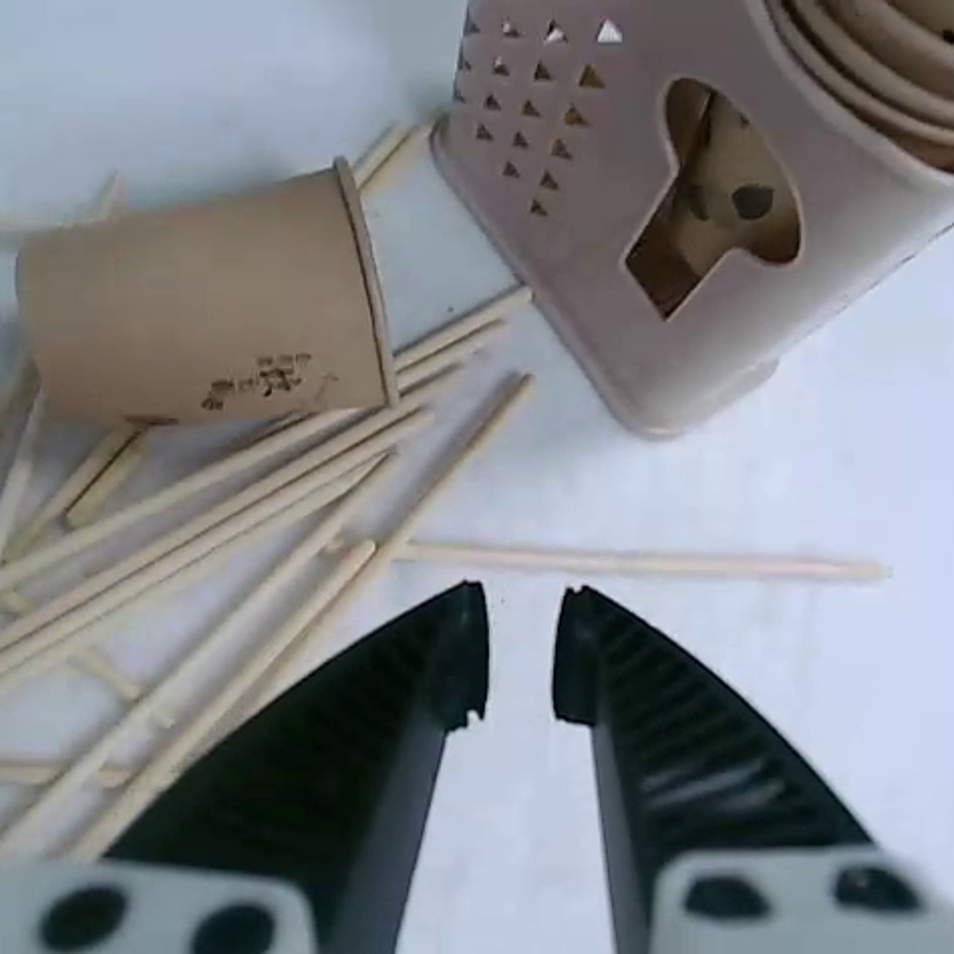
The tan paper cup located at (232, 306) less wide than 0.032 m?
no
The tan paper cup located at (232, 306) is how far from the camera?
~0.232 m
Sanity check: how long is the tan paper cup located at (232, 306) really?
~0.088 m
